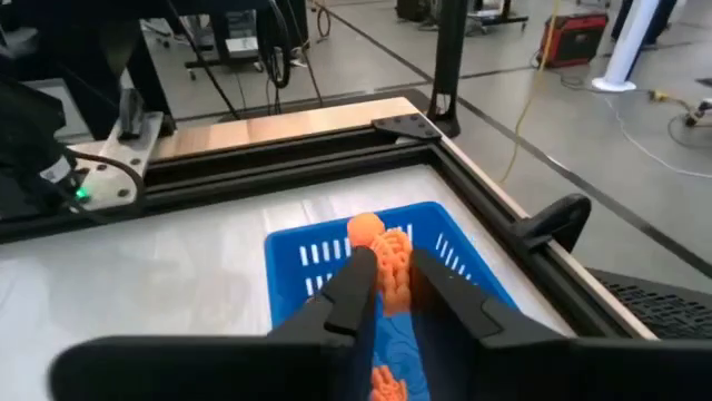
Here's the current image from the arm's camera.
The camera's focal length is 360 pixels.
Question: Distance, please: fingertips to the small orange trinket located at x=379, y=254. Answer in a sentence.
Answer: The distance from the fingertips to the small orange trinket located at x=379, y=254 is 0.7 cm.

